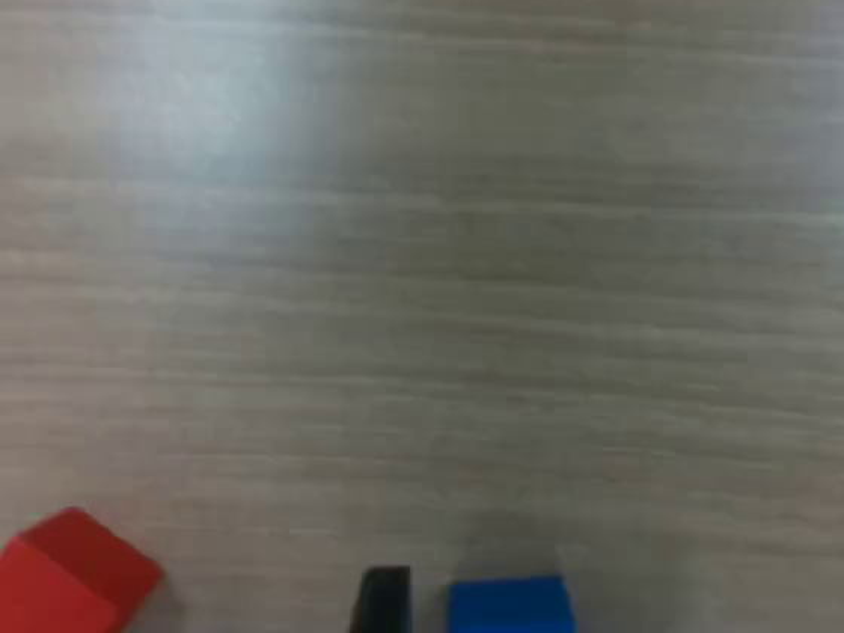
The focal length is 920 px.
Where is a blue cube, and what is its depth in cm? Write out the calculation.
Location: (534, 603)
Opposite edges: (449, 604), (568, 604)
Size in the image = 568 - 449 = 119 px
Physical size ≈ 2.5 cm
Depth = focal length * physical size / size in the image = 920 * 2.5 / 119 = 19.3 cm
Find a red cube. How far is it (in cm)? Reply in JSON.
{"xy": [71, 579], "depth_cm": 18.1}
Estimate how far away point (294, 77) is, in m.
0.205
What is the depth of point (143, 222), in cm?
20.5
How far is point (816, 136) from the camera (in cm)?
20.4
